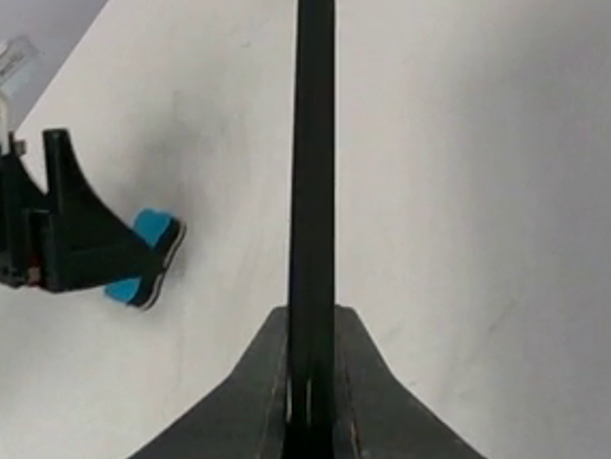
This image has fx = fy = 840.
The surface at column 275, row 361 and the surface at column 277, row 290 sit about 41.6 centimetres from each other.
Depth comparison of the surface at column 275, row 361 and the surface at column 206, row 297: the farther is the surface at column 206, row 297.
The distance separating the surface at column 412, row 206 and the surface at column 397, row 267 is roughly 3.8 centimetres.
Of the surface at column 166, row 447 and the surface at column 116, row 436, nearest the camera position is the surface at column 166, row 447.
